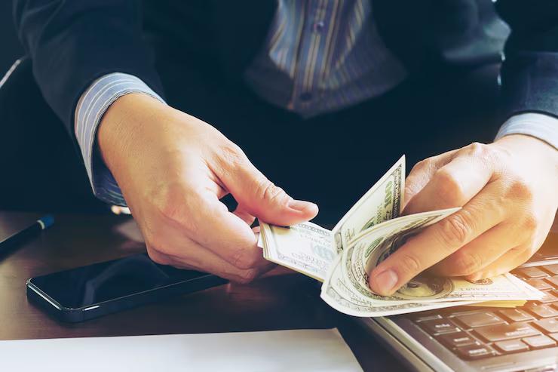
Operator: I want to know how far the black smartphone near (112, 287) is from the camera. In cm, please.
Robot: That's 48.5 cm.
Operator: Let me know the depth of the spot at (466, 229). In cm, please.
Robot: It's about 47.9 cm away.
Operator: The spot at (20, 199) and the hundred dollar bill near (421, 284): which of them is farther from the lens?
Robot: I'd go with the spot at (20, 199).
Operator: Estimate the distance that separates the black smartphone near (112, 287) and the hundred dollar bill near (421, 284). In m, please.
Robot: Looks like 0.190 m.
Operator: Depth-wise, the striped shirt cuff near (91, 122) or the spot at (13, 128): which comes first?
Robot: Looks like the striped shirt cuff near (91, 122).
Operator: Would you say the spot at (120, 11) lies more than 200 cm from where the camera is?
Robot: No.
